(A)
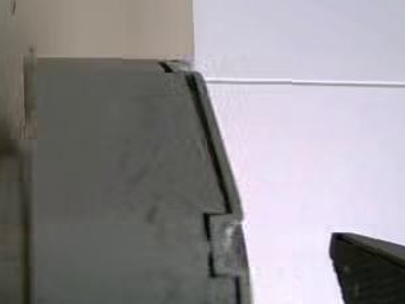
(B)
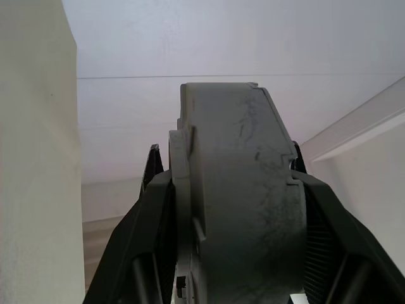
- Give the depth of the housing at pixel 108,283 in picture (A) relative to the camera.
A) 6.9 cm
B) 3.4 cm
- A
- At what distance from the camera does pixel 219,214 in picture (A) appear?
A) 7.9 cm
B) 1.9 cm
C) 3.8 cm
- A
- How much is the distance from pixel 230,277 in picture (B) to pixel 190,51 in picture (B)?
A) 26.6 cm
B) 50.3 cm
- B
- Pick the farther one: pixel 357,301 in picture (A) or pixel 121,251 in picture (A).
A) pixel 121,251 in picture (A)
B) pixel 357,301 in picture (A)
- B
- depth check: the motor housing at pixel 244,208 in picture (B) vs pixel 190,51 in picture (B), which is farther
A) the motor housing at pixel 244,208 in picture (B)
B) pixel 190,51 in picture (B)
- B
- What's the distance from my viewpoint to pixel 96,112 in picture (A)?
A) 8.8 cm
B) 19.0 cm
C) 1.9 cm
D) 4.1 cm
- A
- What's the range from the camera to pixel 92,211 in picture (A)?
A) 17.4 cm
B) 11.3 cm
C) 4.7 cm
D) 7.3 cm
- D
